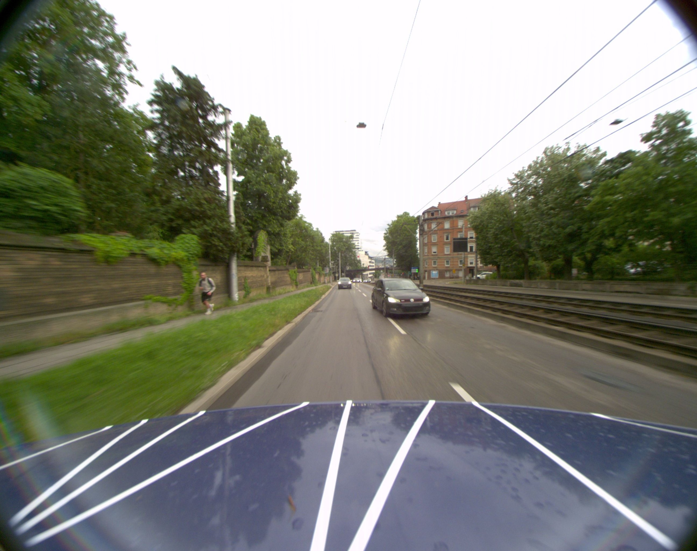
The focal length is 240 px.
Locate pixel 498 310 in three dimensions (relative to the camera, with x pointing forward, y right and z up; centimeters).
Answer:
(924, 560, -123)

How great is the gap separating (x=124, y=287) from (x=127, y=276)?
0.34 metres

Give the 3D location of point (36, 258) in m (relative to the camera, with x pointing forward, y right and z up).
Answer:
(5.47, -7.00, 0.44)

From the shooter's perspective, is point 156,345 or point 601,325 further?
point 601,325

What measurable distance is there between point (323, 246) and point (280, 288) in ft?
97.7

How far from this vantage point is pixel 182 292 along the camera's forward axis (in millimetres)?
9944

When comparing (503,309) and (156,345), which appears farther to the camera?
(503,309)

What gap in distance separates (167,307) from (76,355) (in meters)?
4.05

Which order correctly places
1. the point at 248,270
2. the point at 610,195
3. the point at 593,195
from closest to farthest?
the point at 248,270 → the point at 610,195 → the point at 593,195

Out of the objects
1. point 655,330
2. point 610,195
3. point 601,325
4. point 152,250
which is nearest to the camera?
point 655,330

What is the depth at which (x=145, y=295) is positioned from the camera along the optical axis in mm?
8229

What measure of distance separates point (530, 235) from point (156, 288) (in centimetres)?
3582

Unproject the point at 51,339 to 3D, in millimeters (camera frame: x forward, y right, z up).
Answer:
(5638, -6871, -1403)

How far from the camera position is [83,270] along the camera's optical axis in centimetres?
638

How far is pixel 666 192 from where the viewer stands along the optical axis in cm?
1605

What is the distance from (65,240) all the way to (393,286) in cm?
1082

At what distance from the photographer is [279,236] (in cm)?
2138

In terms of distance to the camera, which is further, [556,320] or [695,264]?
[695,264]

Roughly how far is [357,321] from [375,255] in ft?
170

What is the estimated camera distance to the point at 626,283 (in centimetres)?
1897

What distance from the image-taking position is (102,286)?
6850 mm

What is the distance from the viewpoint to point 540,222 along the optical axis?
23791mm

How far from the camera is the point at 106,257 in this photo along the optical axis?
6800mm
